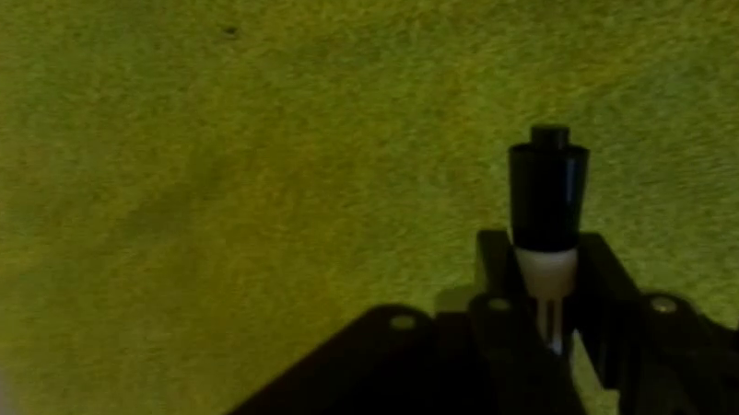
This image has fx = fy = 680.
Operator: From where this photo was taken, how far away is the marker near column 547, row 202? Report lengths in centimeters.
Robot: 14.8 cm.
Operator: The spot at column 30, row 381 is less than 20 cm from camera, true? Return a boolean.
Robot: False
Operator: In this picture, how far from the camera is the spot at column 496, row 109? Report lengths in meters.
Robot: 0.194 m.
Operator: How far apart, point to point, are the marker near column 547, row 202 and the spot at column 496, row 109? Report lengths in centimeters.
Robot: 5.3 cm.
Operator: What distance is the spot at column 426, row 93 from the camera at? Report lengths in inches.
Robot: 7.8 in.
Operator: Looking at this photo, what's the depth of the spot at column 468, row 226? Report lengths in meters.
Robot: 0.211 m.
